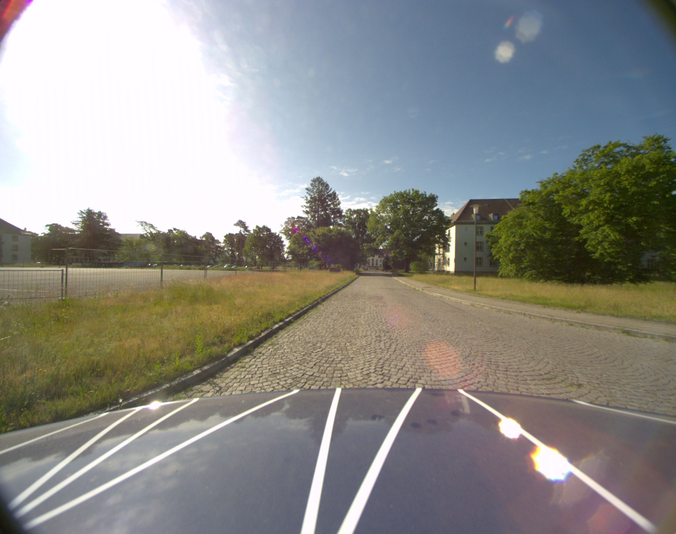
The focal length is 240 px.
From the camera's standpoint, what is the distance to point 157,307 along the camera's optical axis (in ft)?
25.3

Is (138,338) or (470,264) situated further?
(470,264)

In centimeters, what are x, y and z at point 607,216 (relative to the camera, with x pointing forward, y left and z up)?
(1724, -1944, 388)

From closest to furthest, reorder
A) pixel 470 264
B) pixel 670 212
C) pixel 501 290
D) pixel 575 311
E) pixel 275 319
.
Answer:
pixel 275 319
pixel 575 311
pixel 501 290
pixel 670 212
pixel 470 264

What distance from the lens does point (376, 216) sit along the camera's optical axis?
161 feet

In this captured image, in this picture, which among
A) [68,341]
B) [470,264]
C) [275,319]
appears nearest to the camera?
[68,341]

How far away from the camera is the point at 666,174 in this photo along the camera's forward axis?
53.8 ft

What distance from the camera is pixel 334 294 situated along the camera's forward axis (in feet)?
49.8

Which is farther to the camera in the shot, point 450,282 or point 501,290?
point 450,282

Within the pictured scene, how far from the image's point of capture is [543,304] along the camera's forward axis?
32.4 ft

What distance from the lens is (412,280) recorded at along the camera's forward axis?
31183 mm

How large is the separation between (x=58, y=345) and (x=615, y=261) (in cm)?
3128

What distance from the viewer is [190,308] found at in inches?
289

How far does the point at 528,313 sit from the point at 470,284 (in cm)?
1060

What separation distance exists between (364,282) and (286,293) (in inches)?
682

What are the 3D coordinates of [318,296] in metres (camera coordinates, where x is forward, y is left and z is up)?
(12.07, 1.05, -1.37)

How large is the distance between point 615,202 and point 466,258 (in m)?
39.5

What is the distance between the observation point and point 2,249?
260ft

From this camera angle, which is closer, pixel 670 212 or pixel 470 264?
pixel 670 212

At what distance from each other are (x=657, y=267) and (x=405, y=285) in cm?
1802

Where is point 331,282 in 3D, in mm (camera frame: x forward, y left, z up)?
(20302, 640, -1117)

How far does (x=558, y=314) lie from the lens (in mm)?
8701

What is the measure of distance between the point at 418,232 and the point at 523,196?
25763mm
